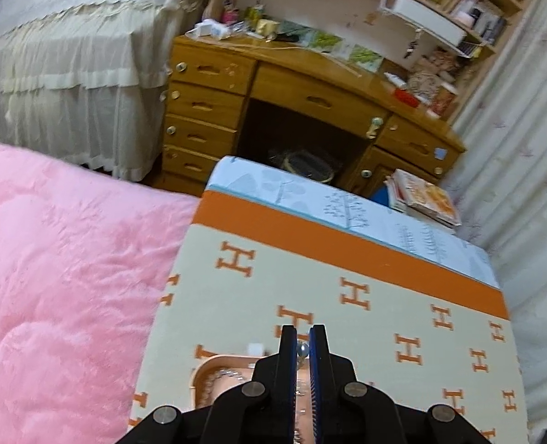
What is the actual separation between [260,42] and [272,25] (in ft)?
0.58

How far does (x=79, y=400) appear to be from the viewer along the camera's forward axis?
0.28 metres

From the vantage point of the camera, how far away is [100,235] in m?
0.47

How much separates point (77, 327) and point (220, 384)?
286 millimetres

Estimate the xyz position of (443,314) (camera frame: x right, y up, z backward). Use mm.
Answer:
(288, -149, -398)

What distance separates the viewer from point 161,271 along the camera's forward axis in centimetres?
47.0

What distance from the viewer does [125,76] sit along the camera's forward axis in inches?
34.13

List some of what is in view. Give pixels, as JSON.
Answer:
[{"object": "bead", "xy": [301, 349]}]

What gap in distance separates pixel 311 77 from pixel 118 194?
72.2 cm

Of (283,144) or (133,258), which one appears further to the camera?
(283,144)

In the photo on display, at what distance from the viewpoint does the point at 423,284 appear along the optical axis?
43.0 cm

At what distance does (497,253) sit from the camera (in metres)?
0.64

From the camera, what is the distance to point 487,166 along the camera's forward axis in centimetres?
81.3

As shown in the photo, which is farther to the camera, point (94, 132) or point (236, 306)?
point (94, 132)

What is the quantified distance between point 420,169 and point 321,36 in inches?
32.99

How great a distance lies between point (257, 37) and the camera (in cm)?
107.7

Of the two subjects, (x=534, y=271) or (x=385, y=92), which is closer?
(x=534, y=271)

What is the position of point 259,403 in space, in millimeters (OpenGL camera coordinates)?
(-5, -52, -70)
